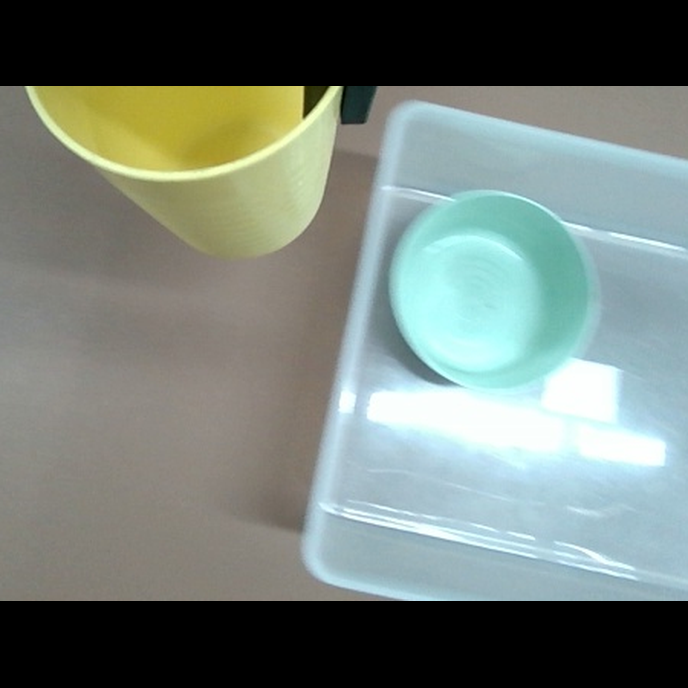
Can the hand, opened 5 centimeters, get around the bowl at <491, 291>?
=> No
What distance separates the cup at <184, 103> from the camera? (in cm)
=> Approx. 21.3 centimeters
